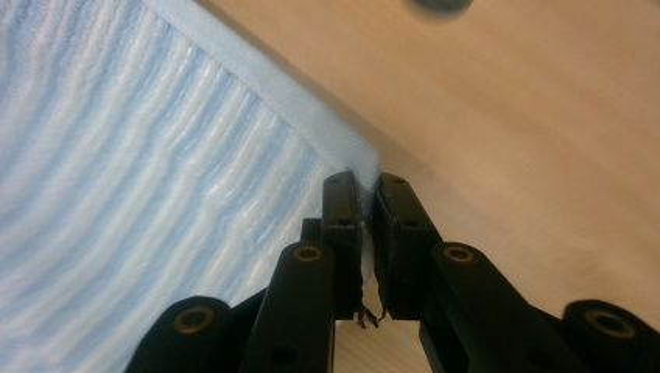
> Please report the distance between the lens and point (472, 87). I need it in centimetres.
20.9 centimetres
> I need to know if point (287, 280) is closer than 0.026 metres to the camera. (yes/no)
No
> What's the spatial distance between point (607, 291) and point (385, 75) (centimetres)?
17.9 centimetres
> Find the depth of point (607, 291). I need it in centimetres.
19.0 centimetres
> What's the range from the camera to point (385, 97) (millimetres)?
206 millimetres
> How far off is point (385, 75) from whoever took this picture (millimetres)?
208 millimetres
